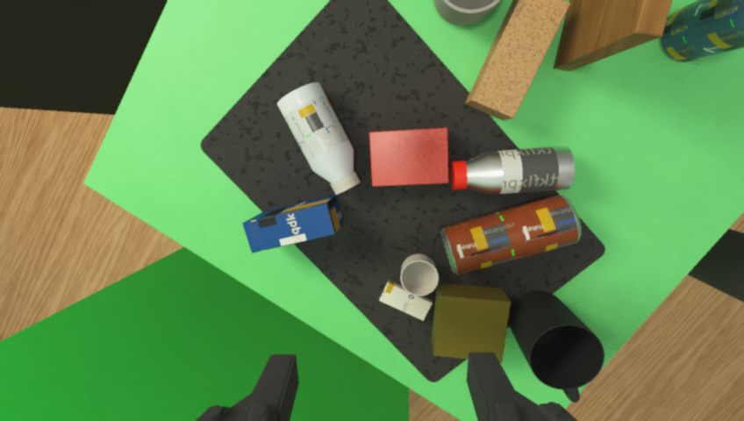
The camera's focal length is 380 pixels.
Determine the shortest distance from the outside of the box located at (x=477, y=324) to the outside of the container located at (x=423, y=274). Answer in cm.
0.5 centimetres

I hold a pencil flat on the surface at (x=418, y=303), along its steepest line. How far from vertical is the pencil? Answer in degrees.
89°

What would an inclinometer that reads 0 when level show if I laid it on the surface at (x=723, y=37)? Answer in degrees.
90°

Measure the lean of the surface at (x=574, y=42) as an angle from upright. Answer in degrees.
0°

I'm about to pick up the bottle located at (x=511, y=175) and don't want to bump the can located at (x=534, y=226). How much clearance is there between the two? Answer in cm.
0.5 centimetres

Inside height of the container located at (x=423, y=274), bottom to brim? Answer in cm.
2.2 centimetres

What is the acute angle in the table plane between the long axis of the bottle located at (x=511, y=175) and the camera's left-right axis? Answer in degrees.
4°

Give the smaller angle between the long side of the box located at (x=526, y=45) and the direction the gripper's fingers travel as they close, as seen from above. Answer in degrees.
66°

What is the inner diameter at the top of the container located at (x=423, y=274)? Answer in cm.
4.0 centimetres

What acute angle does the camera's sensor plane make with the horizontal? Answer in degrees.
12°

